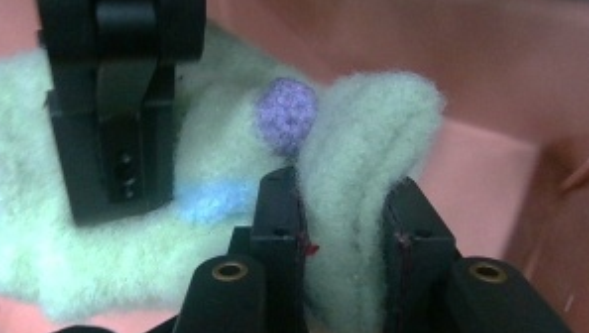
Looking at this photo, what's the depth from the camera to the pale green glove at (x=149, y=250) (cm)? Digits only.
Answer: 9
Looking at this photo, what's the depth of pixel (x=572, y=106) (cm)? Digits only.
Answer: 12
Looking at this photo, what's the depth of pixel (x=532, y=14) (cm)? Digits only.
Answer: 10
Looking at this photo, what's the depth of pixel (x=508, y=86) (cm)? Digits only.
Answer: 13
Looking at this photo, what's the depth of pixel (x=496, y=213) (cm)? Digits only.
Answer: 15
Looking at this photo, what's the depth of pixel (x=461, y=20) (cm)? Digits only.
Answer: 11
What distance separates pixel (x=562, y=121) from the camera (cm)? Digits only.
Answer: 13
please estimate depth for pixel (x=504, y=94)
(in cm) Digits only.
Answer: 13
